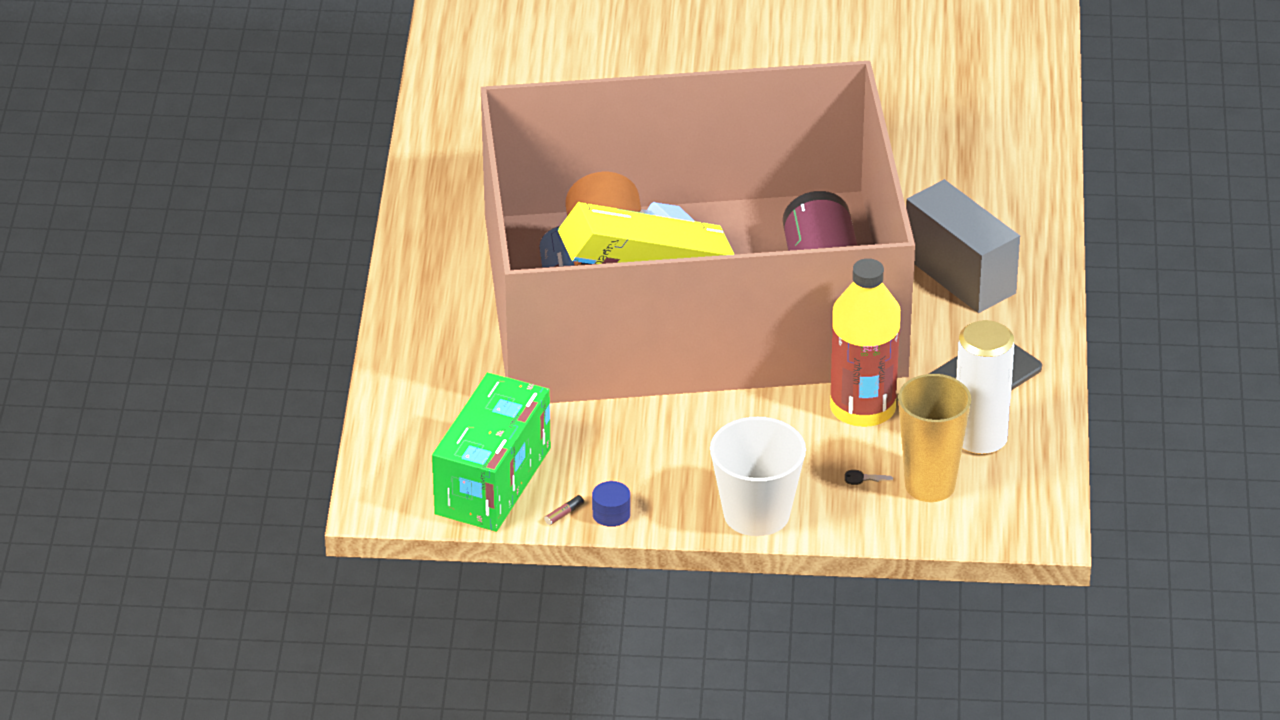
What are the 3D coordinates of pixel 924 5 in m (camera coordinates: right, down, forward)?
(0.314, -0.391, 4.949)

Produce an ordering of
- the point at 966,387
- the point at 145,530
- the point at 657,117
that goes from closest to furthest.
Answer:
the point at 966,387, the point at 657,117, the point at 145,530

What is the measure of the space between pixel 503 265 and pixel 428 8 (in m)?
0.67

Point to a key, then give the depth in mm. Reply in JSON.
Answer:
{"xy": [861, 477], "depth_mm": 4361}

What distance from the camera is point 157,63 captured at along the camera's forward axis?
6.37 metres

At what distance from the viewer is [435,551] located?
431.3cm

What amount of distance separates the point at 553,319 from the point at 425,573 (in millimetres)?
1245

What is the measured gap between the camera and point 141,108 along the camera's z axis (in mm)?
6287

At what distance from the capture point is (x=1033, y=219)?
4.67 metres

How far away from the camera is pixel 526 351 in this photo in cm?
440.2

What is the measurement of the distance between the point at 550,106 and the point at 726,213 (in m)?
0.23

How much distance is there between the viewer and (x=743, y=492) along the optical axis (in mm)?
4255

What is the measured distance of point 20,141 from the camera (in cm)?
623.2

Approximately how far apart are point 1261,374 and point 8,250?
1.68 metres

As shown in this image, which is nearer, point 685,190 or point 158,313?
point 685,190

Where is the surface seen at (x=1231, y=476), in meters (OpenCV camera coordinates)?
(0.751, 0.148, 5.702)

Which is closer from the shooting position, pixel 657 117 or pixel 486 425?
pixel 486 425

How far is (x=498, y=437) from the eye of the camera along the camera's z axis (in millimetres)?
4293
